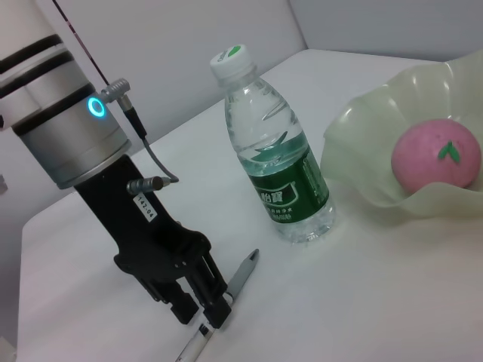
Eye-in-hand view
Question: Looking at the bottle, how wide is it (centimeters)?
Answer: 5.8

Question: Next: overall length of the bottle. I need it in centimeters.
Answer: 18.0

